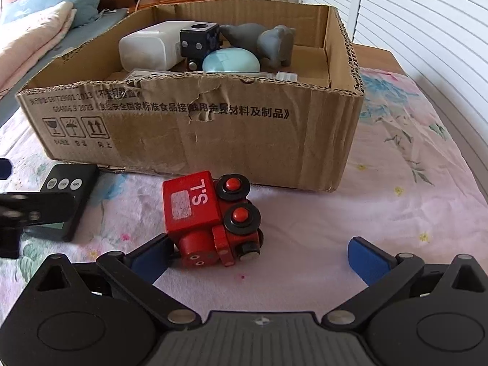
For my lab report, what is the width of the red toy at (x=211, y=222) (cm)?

Around 4.8 cm across.

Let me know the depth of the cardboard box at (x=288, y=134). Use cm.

That's 13.9 cm.

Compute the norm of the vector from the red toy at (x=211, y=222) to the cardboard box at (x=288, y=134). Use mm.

Roughly 59 mm in a straight line.

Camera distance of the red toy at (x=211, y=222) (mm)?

The camera is 131 mm from the red toy at (x=211, y=222).

